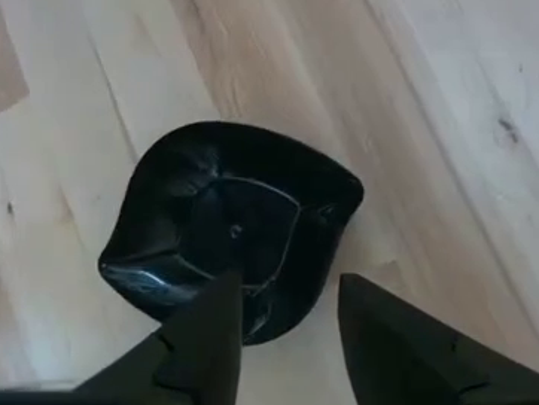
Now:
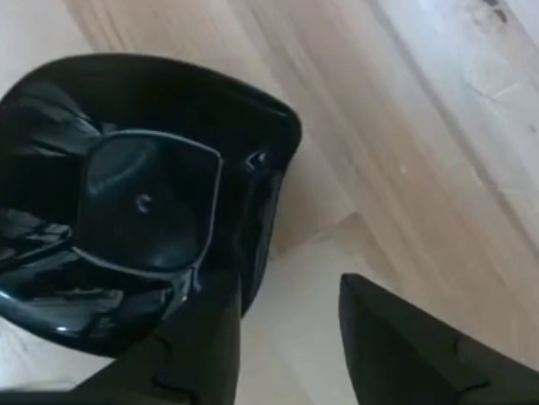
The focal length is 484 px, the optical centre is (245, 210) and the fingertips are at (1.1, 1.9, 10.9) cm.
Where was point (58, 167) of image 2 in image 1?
[181, 197]
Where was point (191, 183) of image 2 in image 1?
[274, 222]
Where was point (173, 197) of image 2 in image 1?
[258, 230]
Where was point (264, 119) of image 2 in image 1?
[336, 183]
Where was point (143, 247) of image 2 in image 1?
[229, 263]
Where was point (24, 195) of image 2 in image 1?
[153, 213]
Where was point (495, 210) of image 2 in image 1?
[495, 272]
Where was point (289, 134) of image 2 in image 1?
[353, 196]
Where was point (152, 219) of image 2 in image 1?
[240, 244]
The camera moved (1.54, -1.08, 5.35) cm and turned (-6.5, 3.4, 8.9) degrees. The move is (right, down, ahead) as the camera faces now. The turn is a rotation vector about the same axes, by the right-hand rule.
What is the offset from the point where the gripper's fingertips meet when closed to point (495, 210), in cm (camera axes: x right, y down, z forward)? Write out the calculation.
Match in image 1: (495, 272)
Lens distortion: small
With the camera's turn undone = (495, 272) rotated by (6.5, -3.4, -8.9) degrees = (461, 180)
Parallax in x = 461 - 495 = -34 px
Pixels from centre = 461 - 245 = 216 px
Depth = (focal length * move right - pixels from centre * move ahead) / parallax = (484 * 1.54 - 216 * 5.35) / (-34) = (745.36 - 1155.6) / (-34) = -410.24 / (-34) = 12.1 cm
Right of the camera = (x - centre x) * depth / focal length = (495 - 245) * 12.1 / 484 = 6.2 cm
Down from the camera = (y - centre y) * depth / focal length = (210 - 210) * 12.1 / 484 = 0.0 cm
From the fingertips = (right, down, depth) - fingertips = (6.2, 0.0, 12.1) - (1.1, 1.9, 10.9) = (5.1, -1.9, 1.2) cm
Between the fingers? no
